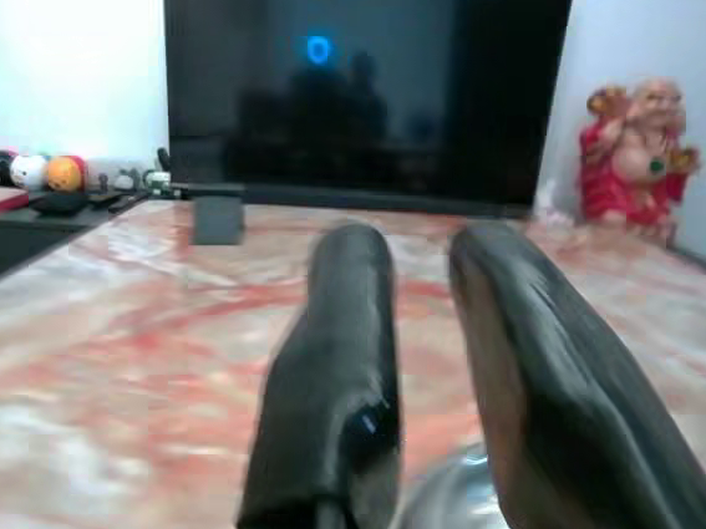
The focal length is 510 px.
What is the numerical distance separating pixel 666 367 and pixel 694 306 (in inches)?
7.43

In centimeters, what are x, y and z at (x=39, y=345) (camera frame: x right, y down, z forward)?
(-25.6, 6.6, 39.9)

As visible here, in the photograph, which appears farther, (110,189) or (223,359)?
(110,189)

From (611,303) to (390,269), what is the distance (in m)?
0.555

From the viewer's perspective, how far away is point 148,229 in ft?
2.333

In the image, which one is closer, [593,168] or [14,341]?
[14,341]

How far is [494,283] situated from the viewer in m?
0.075

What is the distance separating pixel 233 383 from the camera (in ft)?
1.199

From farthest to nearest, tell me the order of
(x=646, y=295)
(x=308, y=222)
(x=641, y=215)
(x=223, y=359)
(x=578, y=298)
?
(x=641, y=215) → (x=308, y=222) → (x=646, y=295) → (x=223, y=359) → (x=578, y=298)

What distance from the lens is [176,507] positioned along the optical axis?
0.259 metres

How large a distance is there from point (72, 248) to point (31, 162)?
3.641ft

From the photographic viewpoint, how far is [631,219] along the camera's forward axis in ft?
4.537

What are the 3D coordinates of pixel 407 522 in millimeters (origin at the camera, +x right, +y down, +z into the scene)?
(24, 112, 218)

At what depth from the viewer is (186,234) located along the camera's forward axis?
697 mm

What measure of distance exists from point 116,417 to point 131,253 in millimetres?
336

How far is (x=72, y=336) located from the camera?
1.359 ft

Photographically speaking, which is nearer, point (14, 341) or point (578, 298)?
point (578, 298)

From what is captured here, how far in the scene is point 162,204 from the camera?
85.1 centimetres

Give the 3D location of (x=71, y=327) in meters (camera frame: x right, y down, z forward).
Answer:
(-0.246, 0.056, 0.427)

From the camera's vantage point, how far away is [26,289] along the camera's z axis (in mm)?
496

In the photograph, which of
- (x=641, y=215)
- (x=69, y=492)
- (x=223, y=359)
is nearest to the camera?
(x=69, y=492)

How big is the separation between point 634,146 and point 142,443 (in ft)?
4.767

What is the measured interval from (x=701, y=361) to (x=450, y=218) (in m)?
0.487
